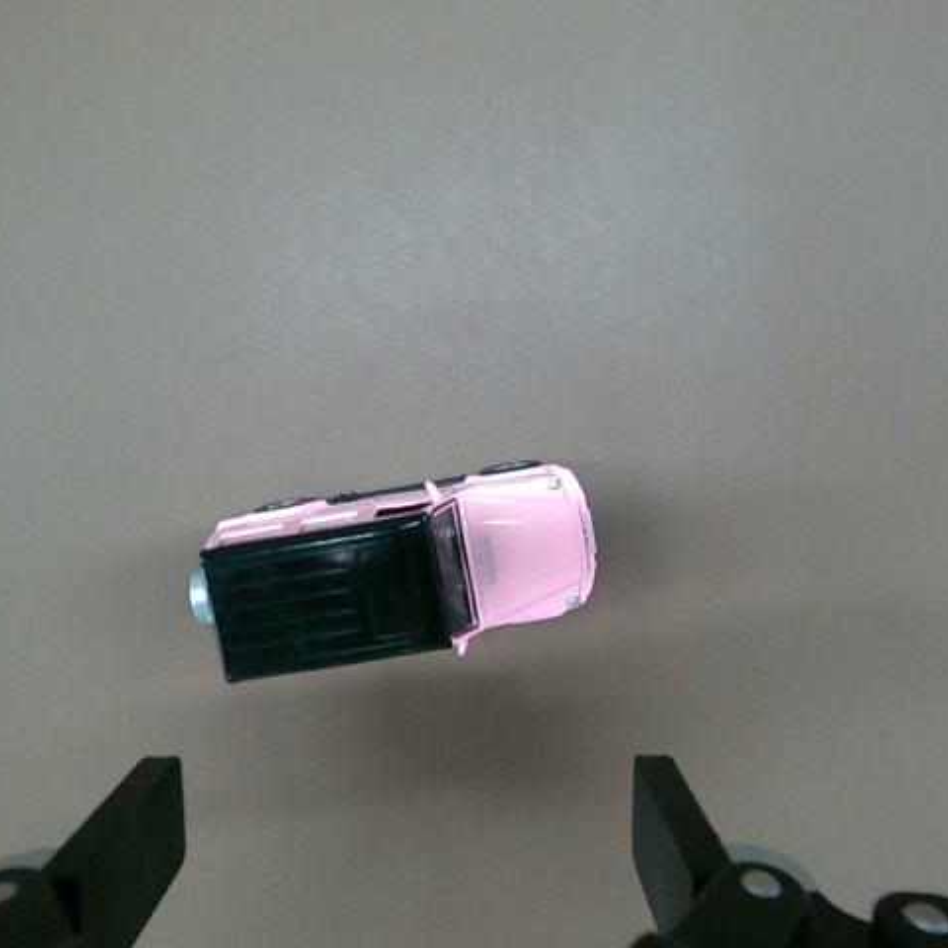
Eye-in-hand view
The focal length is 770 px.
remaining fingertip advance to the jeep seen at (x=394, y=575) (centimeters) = 7
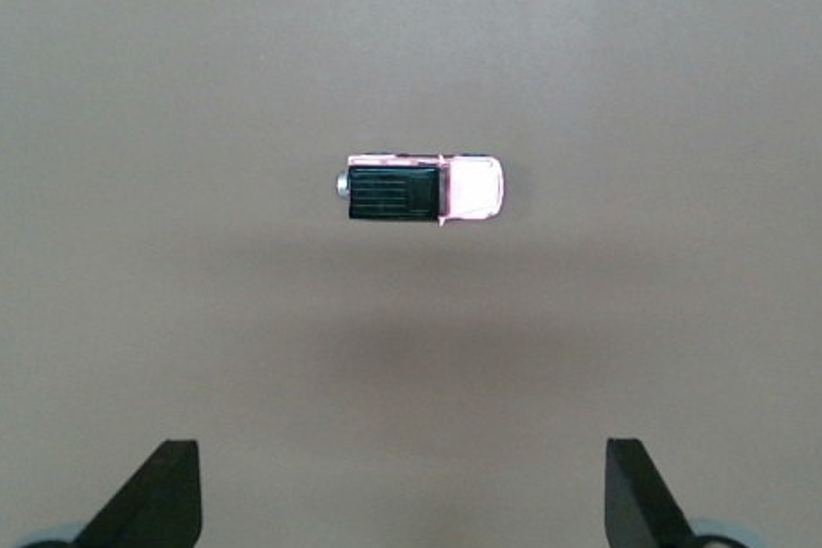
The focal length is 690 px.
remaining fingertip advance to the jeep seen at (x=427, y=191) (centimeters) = 37
